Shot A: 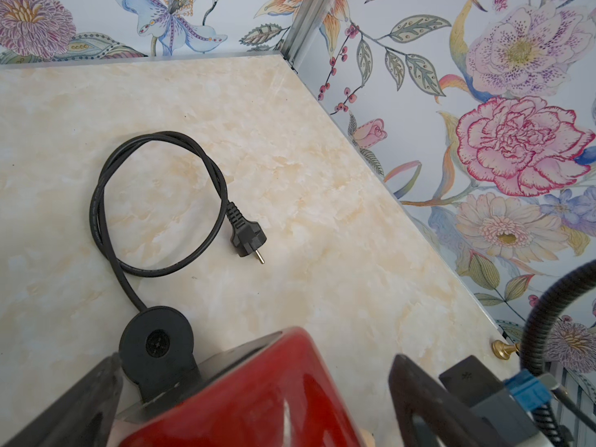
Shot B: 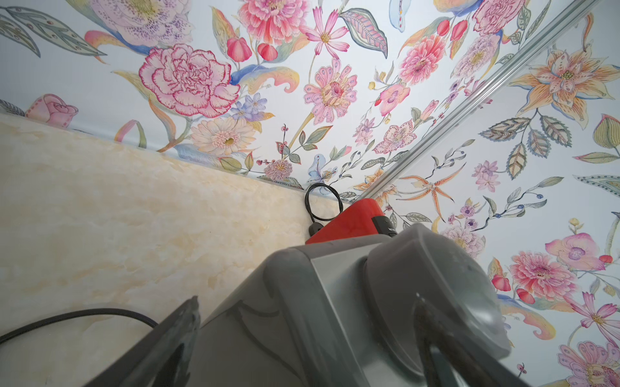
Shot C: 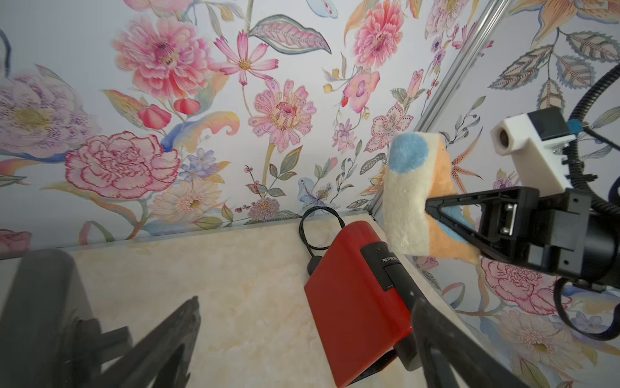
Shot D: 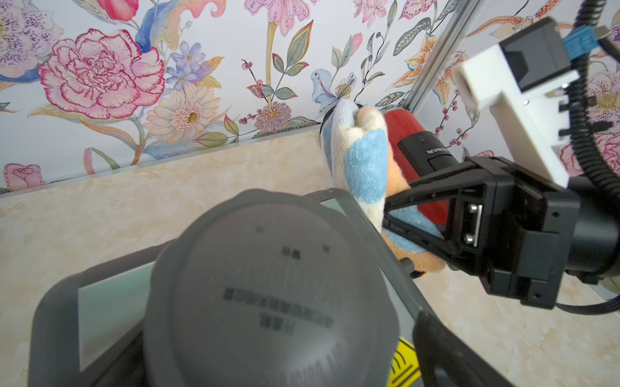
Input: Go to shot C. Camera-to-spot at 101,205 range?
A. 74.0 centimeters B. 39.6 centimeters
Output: B. 39.6 centimeters
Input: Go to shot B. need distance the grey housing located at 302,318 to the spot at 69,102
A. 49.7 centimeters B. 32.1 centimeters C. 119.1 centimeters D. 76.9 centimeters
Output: A. 49.7 centimeters
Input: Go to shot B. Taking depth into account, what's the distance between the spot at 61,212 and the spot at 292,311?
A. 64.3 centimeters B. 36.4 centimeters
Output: B. 36.4 centimeters
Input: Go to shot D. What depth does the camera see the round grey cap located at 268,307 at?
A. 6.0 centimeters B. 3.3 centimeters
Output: A. 6.0 centimeters
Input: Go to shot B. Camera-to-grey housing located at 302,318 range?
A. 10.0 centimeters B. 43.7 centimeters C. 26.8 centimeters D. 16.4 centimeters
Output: A. 10.0 centimeters
